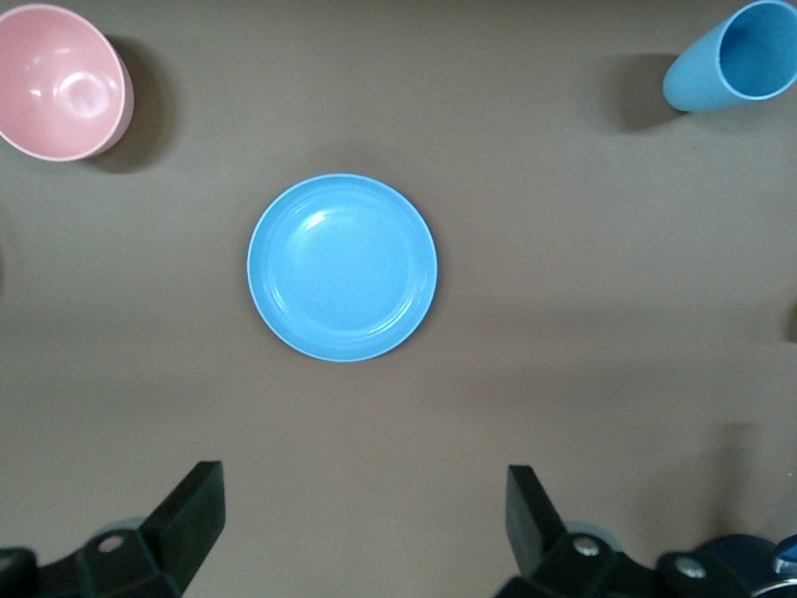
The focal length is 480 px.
1. Is the gripper going to be short of the blue plate located at (343,267) even after moving 0.5 m in the direction it points?
No
